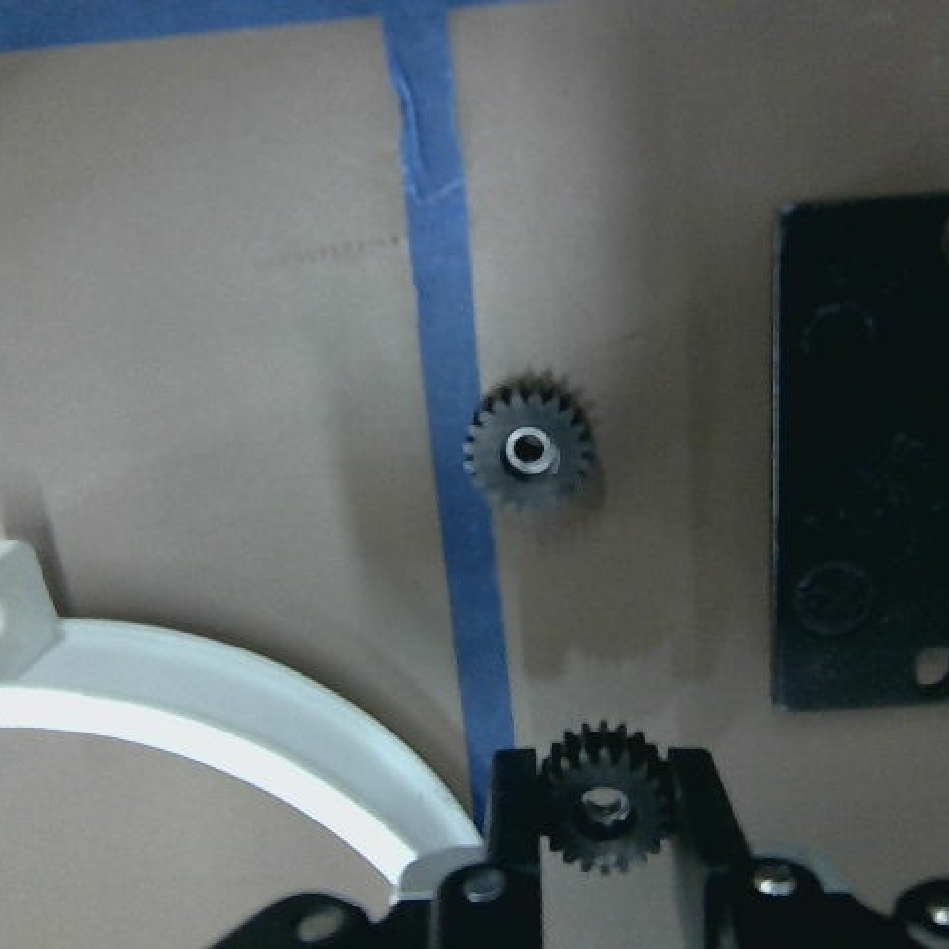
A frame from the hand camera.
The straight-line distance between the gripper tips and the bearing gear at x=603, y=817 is 1.6 centimeters.
